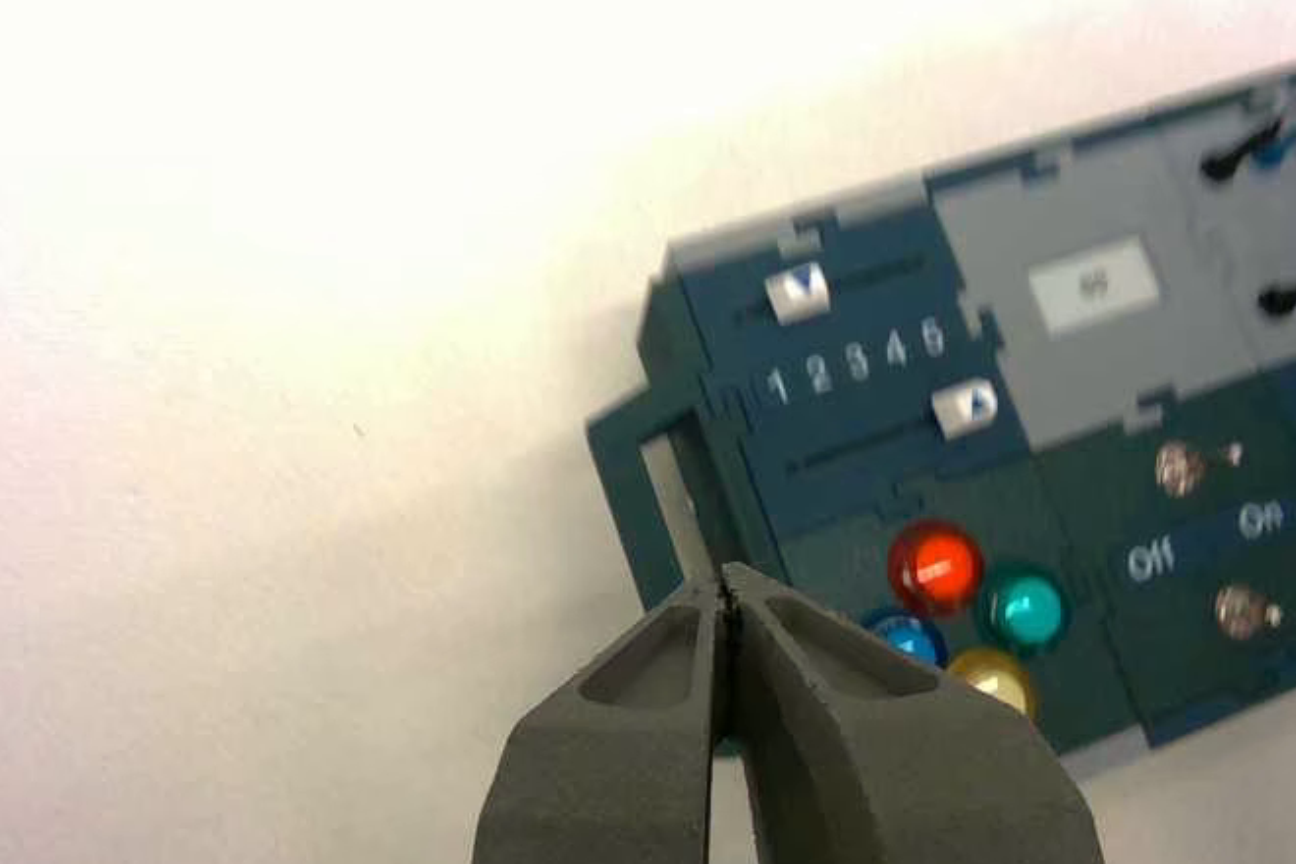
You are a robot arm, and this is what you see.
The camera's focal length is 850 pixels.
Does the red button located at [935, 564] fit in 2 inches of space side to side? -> yep
